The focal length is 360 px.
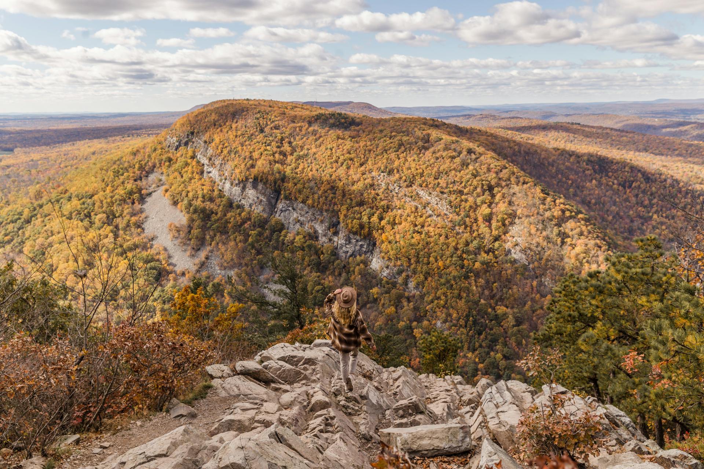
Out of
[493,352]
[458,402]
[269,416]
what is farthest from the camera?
[493,352]

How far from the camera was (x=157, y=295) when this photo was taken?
65812 millimetres

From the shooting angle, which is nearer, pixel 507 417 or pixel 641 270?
pixel 507 417

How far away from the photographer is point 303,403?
847 cm

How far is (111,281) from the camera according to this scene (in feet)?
26.3

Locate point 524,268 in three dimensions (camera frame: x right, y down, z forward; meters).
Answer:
(36.64, 7.13, 76.25)

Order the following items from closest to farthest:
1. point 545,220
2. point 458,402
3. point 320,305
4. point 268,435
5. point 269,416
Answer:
point 268,435 < point 269,416 < point 458,402 < point 320,305 < point 545,220

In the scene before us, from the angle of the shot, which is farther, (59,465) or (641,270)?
(641,270)

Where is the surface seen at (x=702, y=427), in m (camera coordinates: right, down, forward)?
(8.51, 4.69, 8.72)

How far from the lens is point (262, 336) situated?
22359 millimetres

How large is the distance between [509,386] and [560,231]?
7441 cm

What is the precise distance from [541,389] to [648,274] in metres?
6.81

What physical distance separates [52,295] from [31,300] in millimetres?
3230

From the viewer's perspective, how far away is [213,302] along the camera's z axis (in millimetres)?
22641

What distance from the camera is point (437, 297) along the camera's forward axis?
77.4 metres

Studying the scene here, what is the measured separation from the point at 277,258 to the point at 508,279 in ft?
217

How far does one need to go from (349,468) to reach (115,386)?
5.68m

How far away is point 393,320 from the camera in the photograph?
7650cm

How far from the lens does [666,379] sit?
874 centimetres

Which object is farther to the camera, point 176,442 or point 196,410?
point 196,410

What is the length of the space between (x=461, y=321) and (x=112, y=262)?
70.8 m

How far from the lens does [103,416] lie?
24.8 feet

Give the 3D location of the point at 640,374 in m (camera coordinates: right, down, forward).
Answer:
(9.94, 4.82, 12.38)
